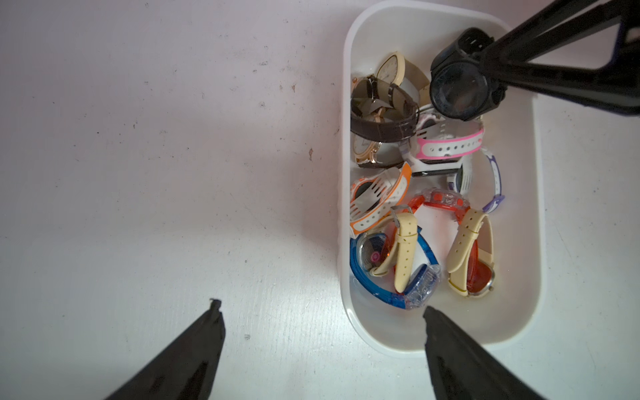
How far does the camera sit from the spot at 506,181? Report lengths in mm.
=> About 201 mm
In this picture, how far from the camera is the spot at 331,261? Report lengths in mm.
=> About 213 mm
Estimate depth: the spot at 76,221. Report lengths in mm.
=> About 184 mm
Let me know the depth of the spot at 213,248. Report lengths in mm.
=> About 198 mm
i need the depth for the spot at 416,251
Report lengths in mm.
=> About 190 mm
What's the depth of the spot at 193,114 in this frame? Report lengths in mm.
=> About 203 mm
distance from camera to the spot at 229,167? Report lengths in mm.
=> About 205 mm
